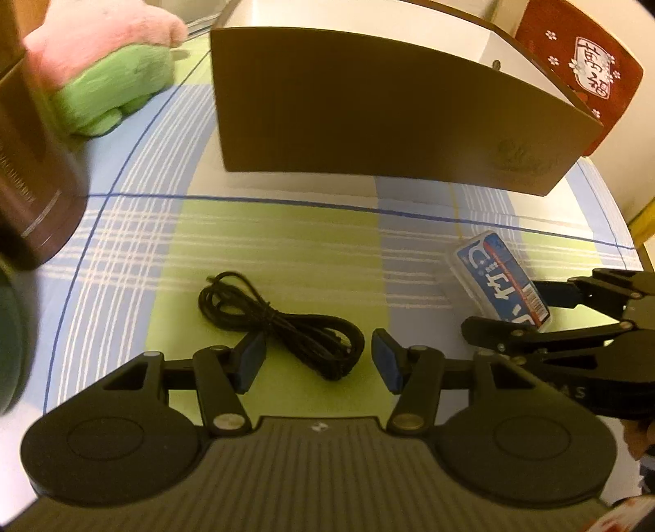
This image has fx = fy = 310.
i need the depth for the point at (263, 307)
[m] Use a full sentence.
In this image, the depth of the point at (263, 307) is roughly 0.171 m.
How far do you reckon the point at (475, 92) is from the point at (181, 16) (m)? Use a full sentence.
The actual distance between the point at (475, 92) and the point at (181, 16) is close to 0.438 m.
How far do you reckon the point at (539, 428) is from the point at (459, 385) (m)? Use a full sentence.
The direct distance between the point at (539, 428) and the point at (459, 385) works out to 0.040 m.
